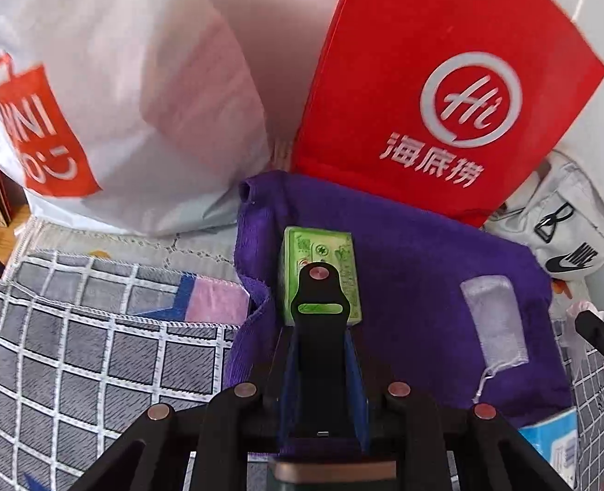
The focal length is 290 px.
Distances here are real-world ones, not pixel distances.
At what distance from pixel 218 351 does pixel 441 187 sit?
23.4 cm

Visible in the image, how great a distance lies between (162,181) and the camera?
0.156 metres

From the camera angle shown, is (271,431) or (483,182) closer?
(271,431)

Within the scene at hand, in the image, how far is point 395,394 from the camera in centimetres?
6.7

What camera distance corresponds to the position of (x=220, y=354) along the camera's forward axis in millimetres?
180

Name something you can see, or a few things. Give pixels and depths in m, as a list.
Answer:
- white plastic bag (107, 94): 0.086 m
- purple towel (417, 266): 0.258 m
- checked blanket (93, 359): 0.152 m
- green tissue pack (339, 251): 0.215 m
- sheer drawstring pouch (494, 322): 0.240 m

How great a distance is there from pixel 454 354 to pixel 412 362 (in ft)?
0.158

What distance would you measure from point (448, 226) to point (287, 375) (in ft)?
0.807

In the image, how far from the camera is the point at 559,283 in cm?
32.9

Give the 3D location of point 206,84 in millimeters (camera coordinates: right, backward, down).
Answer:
(-51, -128, -86)

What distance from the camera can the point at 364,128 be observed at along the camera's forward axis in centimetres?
20.2

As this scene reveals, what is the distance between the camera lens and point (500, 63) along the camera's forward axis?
0.132m

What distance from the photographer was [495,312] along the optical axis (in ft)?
0.807

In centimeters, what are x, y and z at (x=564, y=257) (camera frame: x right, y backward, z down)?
(36.2, -27.0, 0.9)

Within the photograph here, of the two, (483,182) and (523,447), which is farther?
(483,182)

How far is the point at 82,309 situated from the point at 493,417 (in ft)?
0.810

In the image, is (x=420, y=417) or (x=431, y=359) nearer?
(x=420, y=417)

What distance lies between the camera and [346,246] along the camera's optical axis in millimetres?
219
